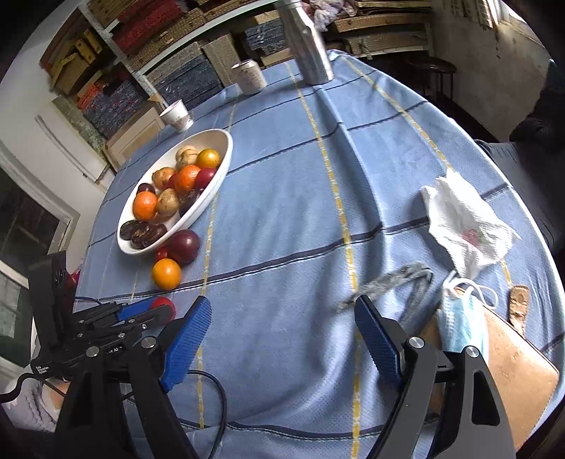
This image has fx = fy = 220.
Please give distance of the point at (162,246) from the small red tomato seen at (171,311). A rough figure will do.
It's about 0.09 m.
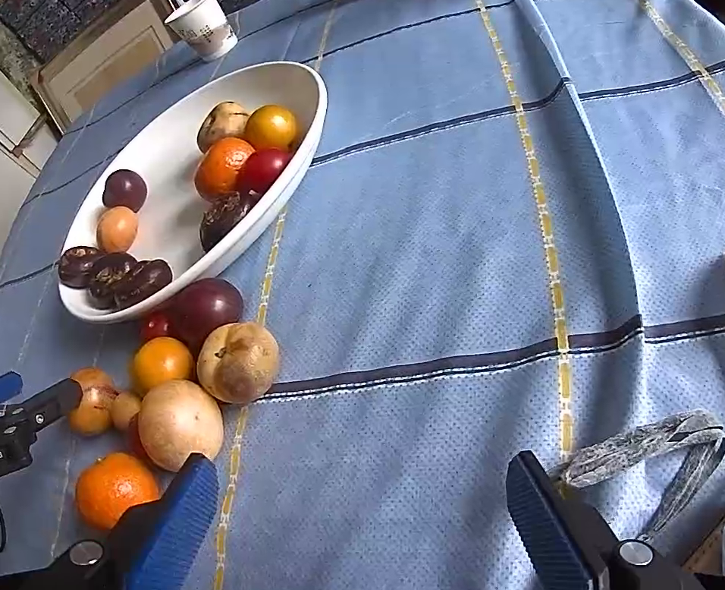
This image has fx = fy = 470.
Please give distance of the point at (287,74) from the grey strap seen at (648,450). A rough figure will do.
It's about 0.35 m.
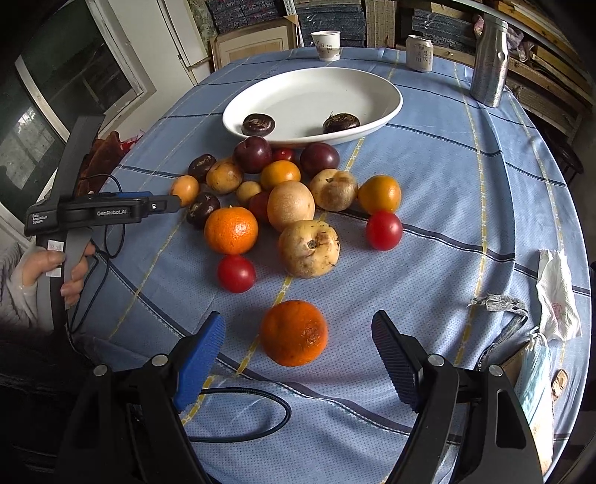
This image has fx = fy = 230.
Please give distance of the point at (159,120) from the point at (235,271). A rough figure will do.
It's about 0.53 m.
